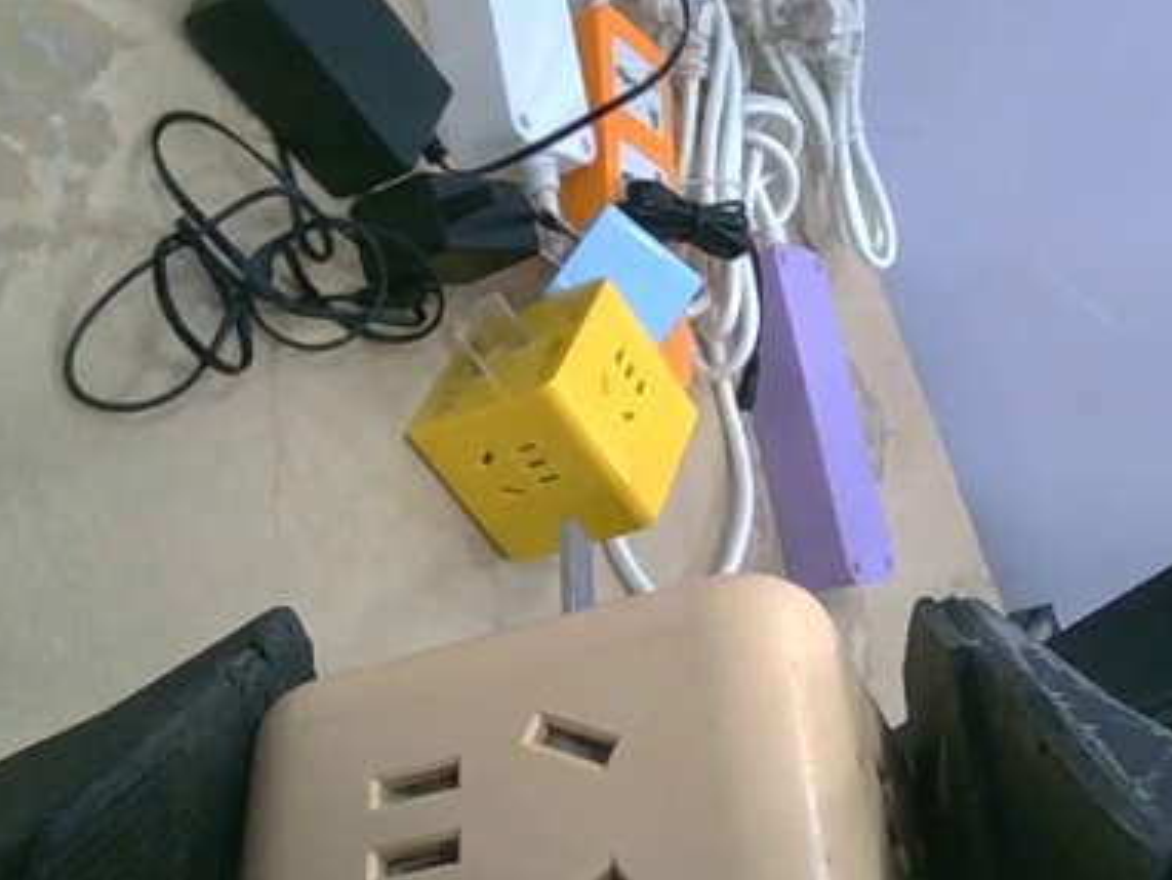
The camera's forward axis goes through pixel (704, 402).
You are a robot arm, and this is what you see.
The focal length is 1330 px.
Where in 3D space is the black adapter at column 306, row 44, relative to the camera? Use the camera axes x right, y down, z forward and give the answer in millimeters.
(-111, -100, 368)
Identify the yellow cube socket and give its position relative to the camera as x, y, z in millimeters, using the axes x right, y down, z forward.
(-44, 8, 389)
